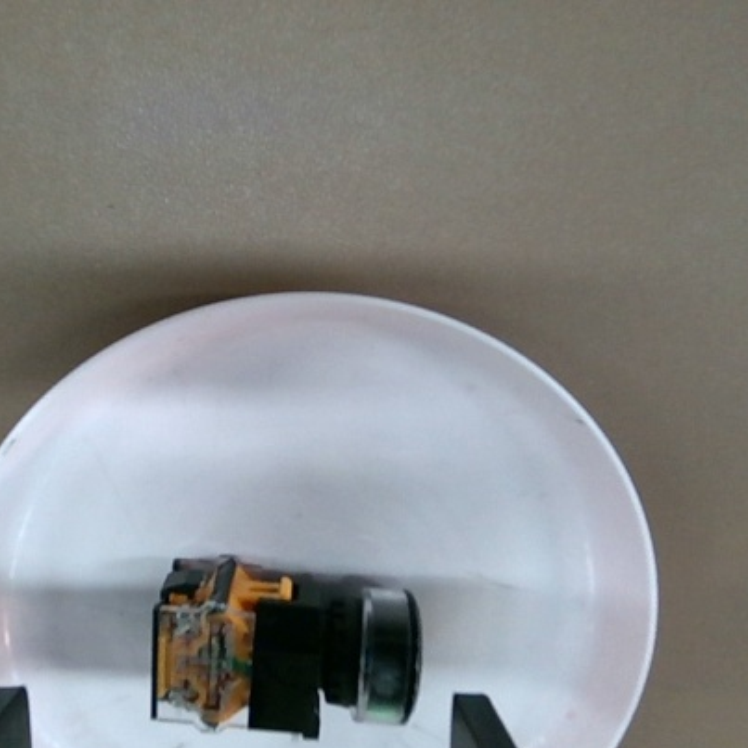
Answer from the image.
How far off is the orange switch at 279,648 from whoever took this picture? 177 mm
Quick one: lateral offset from the jaws to the round pink plate at 310,427? right by 15 mm
Is the pointing axis of your fingers within 30 mm of the orange switch at 279,648? (Y/N) Y
Robot self-check: advance 72 mm in gripper direction; still short of the round pink plate at 310,427? (Y/N) N
